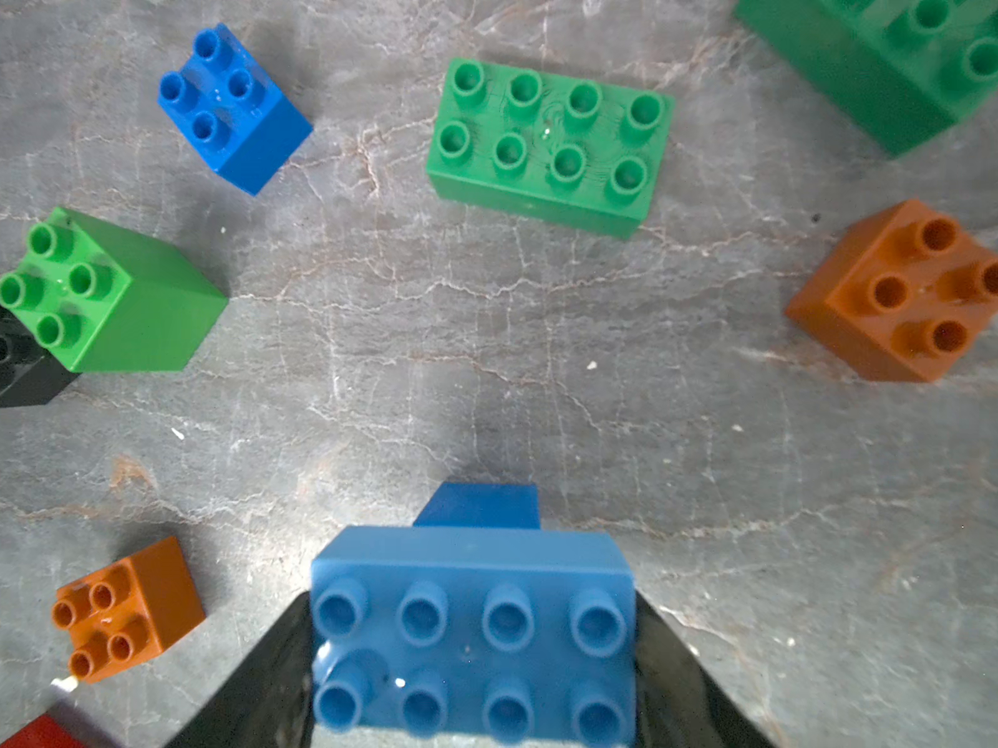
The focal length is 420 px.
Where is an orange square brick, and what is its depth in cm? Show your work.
Position in the image: (128, 609)
Edges: (105, 568), (148, 659)
Size in pixels = √((148 - 105)² + (659 - 568)²) = 101 px
Real size ≈ 3.1 cm
Distance from the camera = focal length × real size / size in pixels = 420 × 3.1 / 101 = 12.9 cm
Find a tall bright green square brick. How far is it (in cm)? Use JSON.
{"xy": [103, 289], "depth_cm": 11.3}
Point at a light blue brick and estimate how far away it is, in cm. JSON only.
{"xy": [474, 627], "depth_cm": 8.1}
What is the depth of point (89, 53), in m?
0.16
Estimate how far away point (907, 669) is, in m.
0.12
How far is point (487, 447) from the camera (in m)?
0.14
